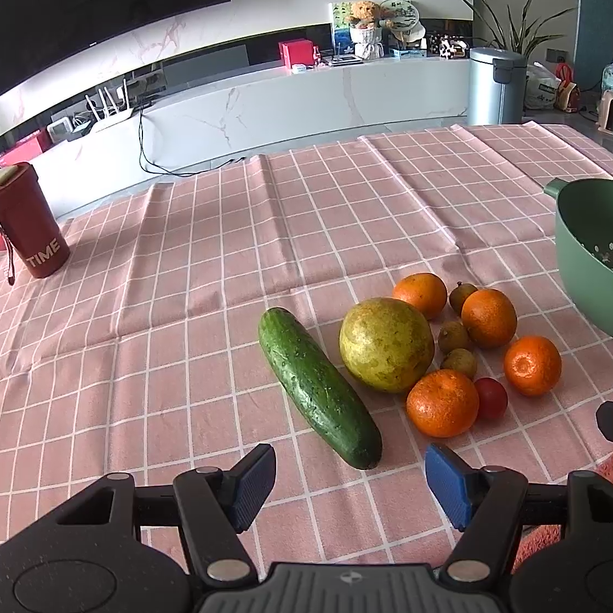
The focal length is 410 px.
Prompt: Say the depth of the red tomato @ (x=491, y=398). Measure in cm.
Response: 27.1 cm or so.

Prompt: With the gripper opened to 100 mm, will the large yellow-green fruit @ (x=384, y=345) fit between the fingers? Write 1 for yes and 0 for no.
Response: 1

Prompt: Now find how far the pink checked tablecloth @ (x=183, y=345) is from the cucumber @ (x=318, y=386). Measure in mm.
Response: Roughly 155 mm.

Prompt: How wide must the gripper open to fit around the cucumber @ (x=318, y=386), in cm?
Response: Best guess: 3.8 cm.

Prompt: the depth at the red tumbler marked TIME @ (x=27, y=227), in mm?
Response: Close to 398 mm.

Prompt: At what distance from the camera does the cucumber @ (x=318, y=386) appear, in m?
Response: I'd estimate 0.270 m.

